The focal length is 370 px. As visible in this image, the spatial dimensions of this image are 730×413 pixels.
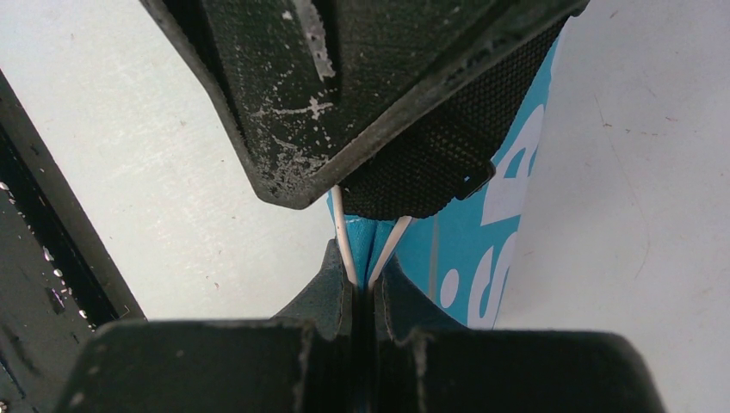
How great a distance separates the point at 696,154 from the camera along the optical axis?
32.4 cm

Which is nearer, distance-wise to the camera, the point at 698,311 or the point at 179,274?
the point at 179,274

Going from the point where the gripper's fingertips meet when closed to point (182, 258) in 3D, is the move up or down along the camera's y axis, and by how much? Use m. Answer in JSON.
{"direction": "down", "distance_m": 0.021}

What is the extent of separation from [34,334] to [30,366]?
24 mm

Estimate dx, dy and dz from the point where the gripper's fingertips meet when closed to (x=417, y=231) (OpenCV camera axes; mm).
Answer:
(22, -6, 9)

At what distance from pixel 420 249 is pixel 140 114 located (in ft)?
0.720

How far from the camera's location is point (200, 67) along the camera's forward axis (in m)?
0.060

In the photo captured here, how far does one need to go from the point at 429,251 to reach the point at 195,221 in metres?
0.183

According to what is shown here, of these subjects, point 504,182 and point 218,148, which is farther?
point 218,148

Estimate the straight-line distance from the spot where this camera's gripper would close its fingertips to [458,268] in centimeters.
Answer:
7.0

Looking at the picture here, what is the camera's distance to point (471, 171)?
0.083 meters

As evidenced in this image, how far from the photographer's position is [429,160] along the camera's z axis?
0.270ft

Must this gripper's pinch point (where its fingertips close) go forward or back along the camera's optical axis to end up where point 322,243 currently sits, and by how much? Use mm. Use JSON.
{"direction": "forward", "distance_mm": 134}

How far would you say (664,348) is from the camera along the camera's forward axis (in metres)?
0.342

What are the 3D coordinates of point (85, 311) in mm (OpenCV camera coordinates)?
(-204, 75, 265)

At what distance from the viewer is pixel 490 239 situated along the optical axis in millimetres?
225

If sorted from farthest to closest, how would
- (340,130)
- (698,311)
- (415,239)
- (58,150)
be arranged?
(698,311) > (58,150) > (415,239) > (340,130)

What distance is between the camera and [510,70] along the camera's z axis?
0.238ft

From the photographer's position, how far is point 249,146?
74 mm

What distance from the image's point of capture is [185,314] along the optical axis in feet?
0.901

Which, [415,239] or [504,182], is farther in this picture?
[504,182]

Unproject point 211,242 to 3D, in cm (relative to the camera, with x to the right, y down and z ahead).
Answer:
(-11.5, 2.6, 27.2)

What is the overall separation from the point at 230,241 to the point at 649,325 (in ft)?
1.231

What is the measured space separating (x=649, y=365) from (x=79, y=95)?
1.699 feet

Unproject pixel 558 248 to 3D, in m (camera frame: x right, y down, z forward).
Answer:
(0.162, 0.035, 0.315)

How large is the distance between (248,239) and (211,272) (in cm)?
3.6

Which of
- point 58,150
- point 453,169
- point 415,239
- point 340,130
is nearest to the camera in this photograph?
point 340,130
